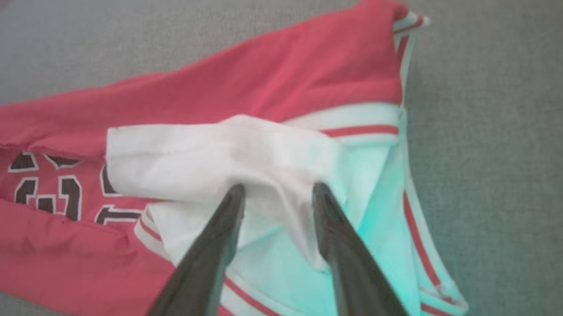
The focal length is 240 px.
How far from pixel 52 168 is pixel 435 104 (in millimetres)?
262

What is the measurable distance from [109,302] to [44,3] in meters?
0.374

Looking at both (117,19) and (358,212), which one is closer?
(358,212)

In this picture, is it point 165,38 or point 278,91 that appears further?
point 165,38

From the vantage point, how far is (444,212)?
11.5cm

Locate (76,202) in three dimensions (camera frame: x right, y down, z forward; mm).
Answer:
(-143, 31, 159)

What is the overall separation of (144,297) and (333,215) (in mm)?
122

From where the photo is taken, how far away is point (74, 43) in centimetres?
22.2

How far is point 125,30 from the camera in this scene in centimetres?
20.6

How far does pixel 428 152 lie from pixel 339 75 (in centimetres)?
6.0

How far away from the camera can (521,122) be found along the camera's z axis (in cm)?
11.9

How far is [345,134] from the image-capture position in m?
0.112

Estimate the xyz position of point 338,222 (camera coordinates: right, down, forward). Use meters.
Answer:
(0.020, 0.023, 0.084)

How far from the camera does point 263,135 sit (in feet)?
0.394

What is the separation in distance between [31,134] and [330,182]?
8.20 inches

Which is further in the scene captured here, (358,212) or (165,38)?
(165,38)

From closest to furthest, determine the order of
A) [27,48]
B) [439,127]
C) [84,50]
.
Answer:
[439,127] → [84,50] → [27,48]

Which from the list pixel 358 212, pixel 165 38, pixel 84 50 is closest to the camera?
pixel 358 212

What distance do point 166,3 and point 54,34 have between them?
142 millimetres

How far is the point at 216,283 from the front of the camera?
0.224ft

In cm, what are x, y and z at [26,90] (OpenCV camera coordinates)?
(-24.6, -6.6, 22.0)

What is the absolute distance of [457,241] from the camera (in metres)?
0.111

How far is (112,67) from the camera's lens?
7.66 inches
